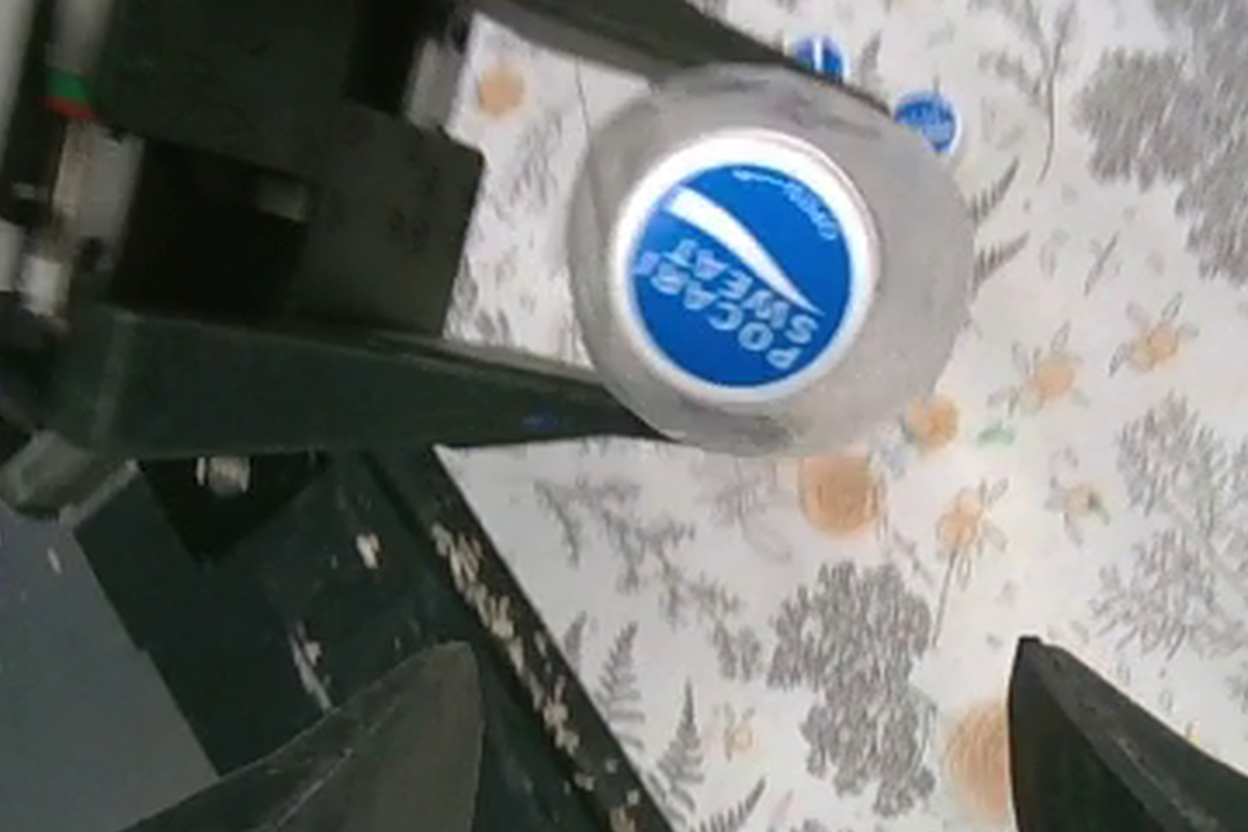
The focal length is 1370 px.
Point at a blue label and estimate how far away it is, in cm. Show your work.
Location: (743, 261)
Opposite edges: (661, 356), (820, 196)
Span in the image = √((820 − 661)² + (356 − 196)²) = 226 px
Actual span ≈ 2.4 cm
Distance = focal length × actual span ÷ span in the image = 1370 × 2.4 ÷ 226 = 14.5 cm
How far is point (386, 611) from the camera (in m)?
0.522
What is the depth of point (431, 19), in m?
0.250
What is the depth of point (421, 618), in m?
0.518
